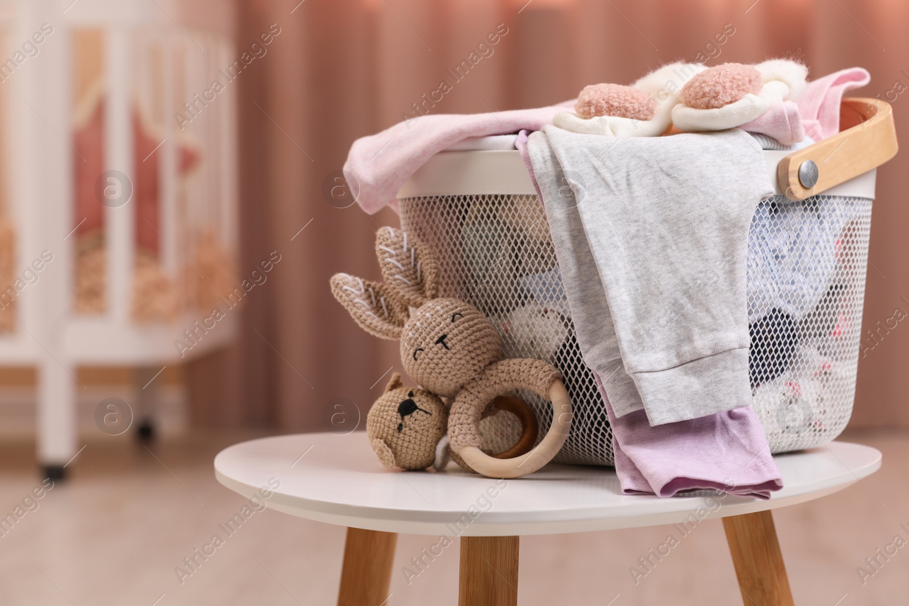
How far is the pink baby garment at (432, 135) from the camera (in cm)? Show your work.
Opposite edges: (366, 213), (571, 100)
Physical span ≈ 13.0 cm
Span in the image = √((571 - 366)² + (213 - 100)²) = 234 px
Focal length ≈ 2610 px
Distance from the camera = focal length · physical span / span in the image = 2610 · 13.0 / 234 = 145.0 cm
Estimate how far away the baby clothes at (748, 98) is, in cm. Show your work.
Opposite edges: (672, 109), (805, 77)
Physical span ≈ 7.4 cm
Span in the image = √((805 - 672)² + (109 - 77)²) = 137 px
Distance from the camera = focal length · physical span / span in the image = 2610 · 7.4 / 137 = 141.0 cm
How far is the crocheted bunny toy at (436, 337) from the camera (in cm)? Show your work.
Opposite edges: (330, 278), (535, 470)
Physical span ≈ 15.4 cm
Span in the image = √((535 - 330)² + (470 - 278)²) = 281 px
Distance from the camera = focal length · physical span / span in the image = 2610 · 15.4 / 281 = 143.0 cm
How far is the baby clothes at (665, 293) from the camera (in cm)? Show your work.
Opposite edges: (650, 136), (650, 424)
Physical span ≈ 15.2 cm
Span in the image = 424 - 136 = 288 px
Distance from the camera = focal length · physical span / span in the image = 2610 · 15.2 / 288 = 137.8 cm
